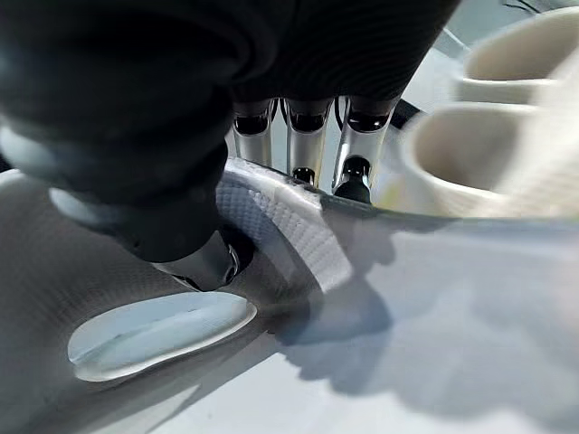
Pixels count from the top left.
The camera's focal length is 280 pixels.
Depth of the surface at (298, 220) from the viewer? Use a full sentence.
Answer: The depth at the surface at (298, 220) is 10.6 centimetres.
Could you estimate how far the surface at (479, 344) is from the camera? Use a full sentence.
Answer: The surface at (479, 344) appears at a camera distance of 8.3 centimetres.
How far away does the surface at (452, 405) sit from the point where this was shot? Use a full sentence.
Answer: The estimated depth of the surface at (452, 405) from the camera is 7.5 centimetres.
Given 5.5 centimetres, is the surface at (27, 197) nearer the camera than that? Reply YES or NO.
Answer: NO
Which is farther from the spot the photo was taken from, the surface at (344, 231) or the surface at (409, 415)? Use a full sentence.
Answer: In this photo, of the surface at (344, 231) and the surface at (409, 415), the more distant one is the surface at (344, 231).
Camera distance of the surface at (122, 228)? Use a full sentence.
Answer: The surface at (122, 228) sits 6.8 centimetres from the camera.
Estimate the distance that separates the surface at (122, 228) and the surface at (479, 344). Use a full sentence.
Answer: The vector from the surface at (122, 228) to the surface at (479, 344) has a length of 10.2 centimetres.
